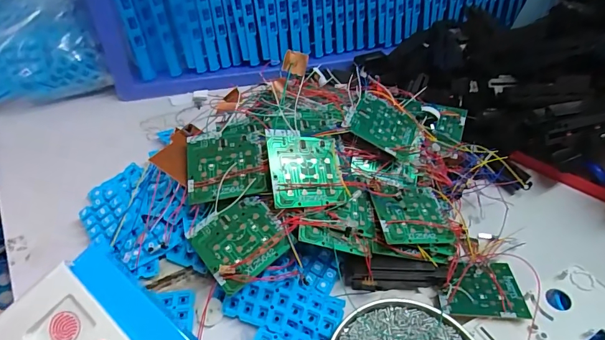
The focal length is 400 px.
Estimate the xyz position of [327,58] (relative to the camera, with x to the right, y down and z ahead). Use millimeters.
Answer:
(40, -176, 637)

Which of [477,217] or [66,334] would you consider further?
[477,217]

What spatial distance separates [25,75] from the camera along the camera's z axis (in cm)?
50.8

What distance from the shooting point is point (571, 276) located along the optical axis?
1.259ft

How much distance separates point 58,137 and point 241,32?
10.91 inches

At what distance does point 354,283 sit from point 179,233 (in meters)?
0.18

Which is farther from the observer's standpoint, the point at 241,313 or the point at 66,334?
the point at 241,313

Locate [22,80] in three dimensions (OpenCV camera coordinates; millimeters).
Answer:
(-356, -114, 512)

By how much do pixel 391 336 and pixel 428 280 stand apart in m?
0.06

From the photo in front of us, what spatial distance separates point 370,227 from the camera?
379 millimetres

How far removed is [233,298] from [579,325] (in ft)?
1.00

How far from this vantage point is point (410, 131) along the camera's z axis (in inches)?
17.07

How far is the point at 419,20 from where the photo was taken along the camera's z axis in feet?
2.16

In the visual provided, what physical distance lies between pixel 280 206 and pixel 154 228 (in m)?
0.13

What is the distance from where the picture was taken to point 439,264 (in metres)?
0.37

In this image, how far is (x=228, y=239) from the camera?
1.165 feet

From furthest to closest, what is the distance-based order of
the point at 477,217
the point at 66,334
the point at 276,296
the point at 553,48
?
the point at 553,48 > the point at 477,217 > the point at 276,296 > the point at 66,334

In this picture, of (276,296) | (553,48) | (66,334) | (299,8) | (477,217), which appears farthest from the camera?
(299,8)

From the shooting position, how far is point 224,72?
594mm

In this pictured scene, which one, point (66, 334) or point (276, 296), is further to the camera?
point (276, 296)

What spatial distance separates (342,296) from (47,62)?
45.7cm

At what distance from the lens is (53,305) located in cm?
18.3

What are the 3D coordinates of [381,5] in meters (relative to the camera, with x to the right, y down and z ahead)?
(0.121, -0.251, 0.616)
